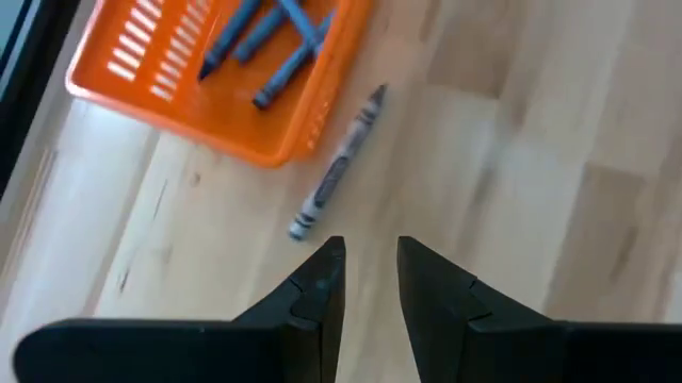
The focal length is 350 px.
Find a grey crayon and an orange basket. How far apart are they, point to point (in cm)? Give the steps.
Grey crayon: at (340, 165), depth ≈ 17.5 cm
Orange basket: at (160, 86), depth ≈ 18.7 cm
Offset across the image ≈ 10.8 cm
Depth offset = 18.7 − 17.5 = 1.2 cm
Straight-line distance = √(offset across the image² + depth offset²) = √(10.8² + 1.2²) = 10.9 cm
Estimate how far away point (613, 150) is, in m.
0.155
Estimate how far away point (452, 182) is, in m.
0.168
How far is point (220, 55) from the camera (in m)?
0.193
